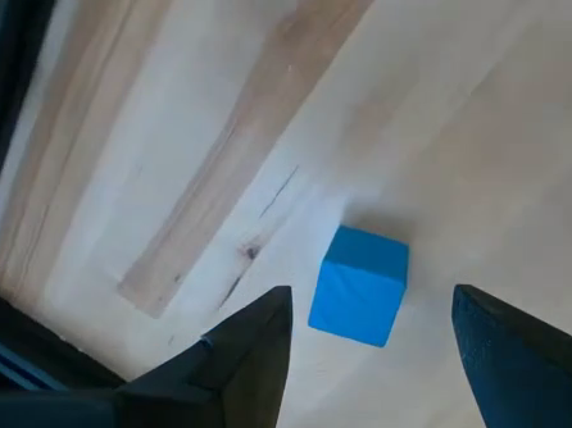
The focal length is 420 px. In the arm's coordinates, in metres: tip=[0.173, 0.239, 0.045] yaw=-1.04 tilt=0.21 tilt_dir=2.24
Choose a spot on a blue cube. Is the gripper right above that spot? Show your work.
Blue cube: at (362, 285)
Where the gripper would land: (396, 230)
Gap right in the image ≈ -0.009 m
Gap up in the image ≈ -0.010 m
Image right, in the arm's axes = (cos(yaw), sin(yaw)) = (cos(-1.04), sin(-1.04)) = (0.506, -0.862)
Image up, in the arm's axes = (-sin(yaw), cos(yaw)) = (0.862, 0.506)
Move = gap right * image right + gap up * image up = -0.009 * (0.506, -0.862) + (-0.010) * (0.862, 0.506) = (-0.013, 0.003) m
New position = tip + move = (0.173, 0.239) + (-0.013, 0.003) = (0.160, 0.242) m
Distance to move = sqrt((-0.013)^2 + 0.003^2) = 0.013 m
Lined up (within 0.02 m)? 0.013 < 0.02, so yes
